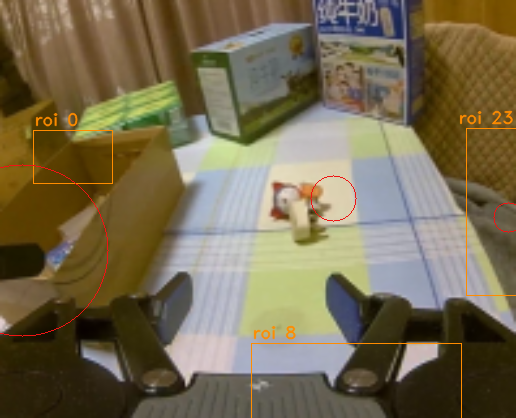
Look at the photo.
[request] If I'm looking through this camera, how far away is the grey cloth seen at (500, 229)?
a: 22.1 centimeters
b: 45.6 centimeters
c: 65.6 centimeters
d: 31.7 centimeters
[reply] c
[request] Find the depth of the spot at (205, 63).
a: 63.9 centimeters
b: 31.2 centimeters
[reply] a
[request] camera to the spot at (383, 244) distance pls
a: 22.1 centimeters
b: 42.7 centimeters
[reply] b
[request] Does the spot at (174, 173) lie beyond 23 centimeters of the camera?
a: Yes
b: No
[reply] a
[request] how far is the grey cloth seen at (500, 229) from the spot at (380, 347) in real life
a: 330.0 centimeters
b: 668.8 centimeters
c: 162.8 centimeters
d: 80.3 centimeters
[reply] d
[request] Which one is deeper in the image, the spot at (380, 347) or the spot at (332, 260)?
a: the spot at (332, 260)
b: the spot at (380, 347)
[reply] a
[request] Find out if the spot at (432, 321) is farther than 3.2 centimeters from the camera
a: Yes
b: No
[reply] a
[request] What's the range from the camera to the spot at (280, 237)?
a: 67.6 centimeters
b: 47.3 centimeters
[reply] b
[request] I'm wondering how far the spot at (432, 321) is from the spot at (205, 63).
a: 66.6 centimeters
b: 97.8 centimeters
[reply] a
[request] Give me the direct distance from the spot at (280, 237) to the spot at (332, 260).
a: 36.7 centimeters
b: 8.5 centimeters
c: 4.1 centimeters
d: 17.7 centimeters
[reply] b
